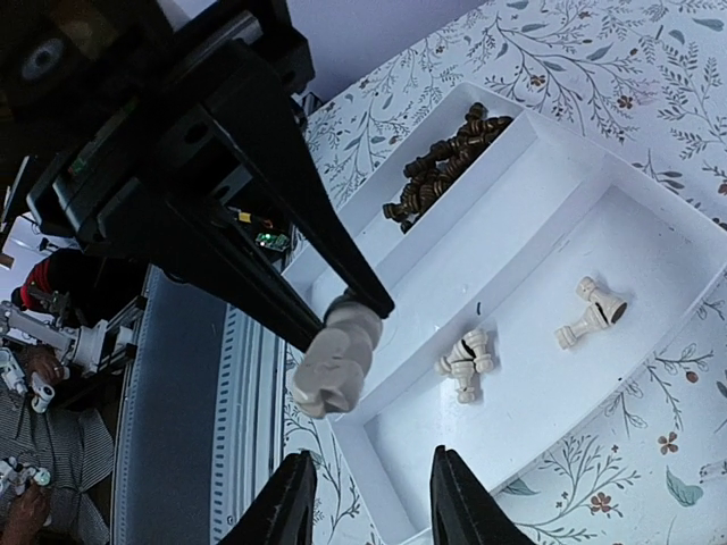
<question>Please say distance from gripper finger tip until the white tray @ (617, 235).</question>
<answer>around 213 millimeters</answer>
